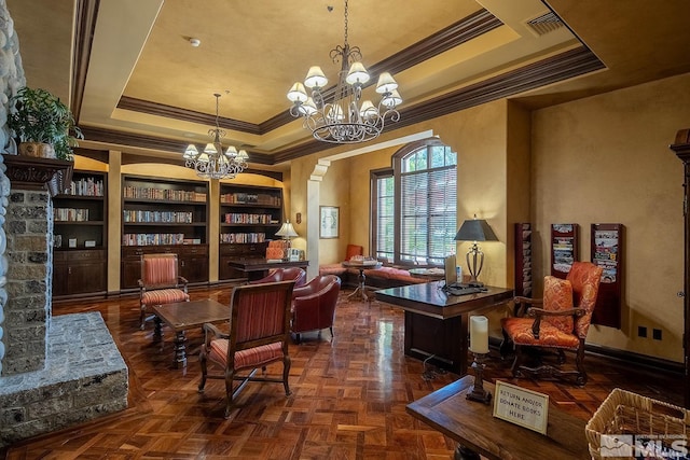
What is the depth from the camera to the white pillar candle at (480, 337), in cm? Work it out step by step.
Edge pixels: (479, 315), (478, 354)
Actual size parallel to the image plane ≈ 17.8 cm
Size in pixels = sqrt((479 - 478)^2 + (354 - 315)^2) = 39 px
Focal length ≈ 350 px
Depth = focal length * actual size / size in pixels = 350 * 17.8 / 39 = 159.7 cm
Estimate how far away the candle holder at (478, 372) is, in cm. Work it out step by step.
Edge pixels: (485, 354), (477, 402)
Actual size parallel to the image plane ≈ 22.3 cm
Size in pixels = sqrt((485 - 477)^2 + (402 - 354)^2) = 49 px
Depth = focal length * actual size / size in pixels = 350 * 22.3 / 49 = 159.3 cm
